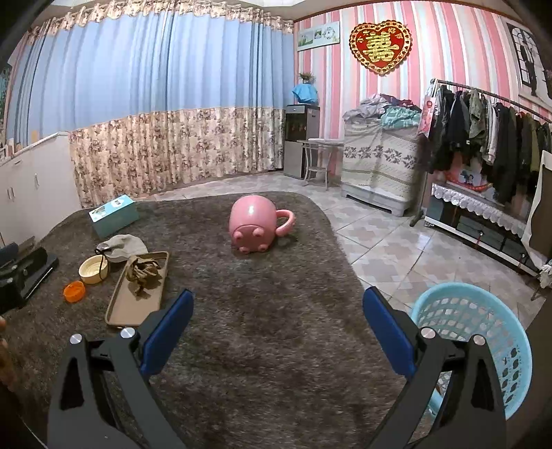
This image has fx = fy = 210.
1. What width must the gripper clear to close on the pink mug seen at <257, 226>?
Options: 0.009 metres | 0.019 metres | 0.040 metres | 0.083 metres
0.083 metres
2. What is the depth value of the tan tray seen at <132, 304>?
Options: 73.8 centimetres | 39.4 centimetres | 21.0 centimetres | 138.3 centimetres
21.0 centimetres
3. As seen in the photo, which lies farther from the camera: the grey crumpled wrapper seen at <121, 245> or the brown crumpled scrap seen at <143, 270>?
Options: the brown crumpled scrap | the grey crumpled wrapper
the grey crumpled wrapper
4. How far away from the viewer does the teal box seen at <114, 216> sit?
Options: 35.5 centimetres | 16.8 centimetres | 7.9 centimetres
35.5 centimetres
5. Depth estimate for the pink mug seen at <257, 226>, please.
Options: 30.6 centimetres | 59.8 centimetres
30.6 centimetres
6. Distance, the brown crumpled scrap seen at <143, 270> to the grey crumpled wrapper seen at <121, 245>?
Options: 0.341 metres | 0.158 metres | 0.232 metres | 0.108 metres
0.108 metres
